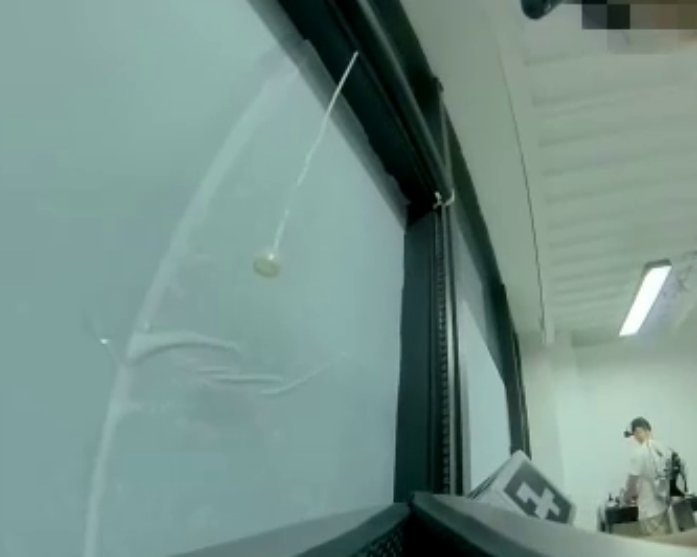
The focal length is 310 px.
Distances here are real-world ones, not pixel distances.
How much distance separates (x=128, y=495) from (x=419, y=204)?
0.714 meters

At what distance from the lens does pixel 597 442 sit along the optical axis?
2048mm

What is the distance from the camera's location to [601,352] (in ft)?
8.459

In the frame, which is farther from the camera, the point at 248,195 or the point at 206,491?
the point at 248,195

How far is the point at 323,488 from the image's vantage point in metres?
0.282

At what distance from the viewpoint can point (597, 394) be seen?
2.336m

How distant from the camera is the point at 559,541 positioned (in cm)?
5.1

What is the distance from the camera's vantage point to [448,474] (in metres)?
0.365

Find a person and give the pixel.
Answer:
(647, 470)

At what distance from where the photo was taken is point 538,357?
2.524 m

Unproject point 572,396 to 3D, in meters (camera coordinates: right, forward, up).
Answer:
(2.140, 2.399, -1.067)

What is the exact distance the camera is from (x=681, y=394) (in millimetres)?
1946

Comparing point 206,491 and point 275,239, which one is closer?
point 206,491

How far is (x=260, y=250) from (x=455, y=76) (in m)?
1.409

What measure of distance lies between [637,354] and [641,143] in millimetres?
2281

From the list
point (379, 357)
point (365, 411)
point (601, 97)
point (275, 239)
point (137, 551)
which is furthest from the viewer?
point (601, 97)

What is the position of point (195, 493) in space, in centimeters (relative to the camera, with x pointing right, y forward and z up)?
(-11.3, 18.2, -14.1)

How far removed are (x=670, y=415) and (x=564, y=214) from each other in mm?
2339
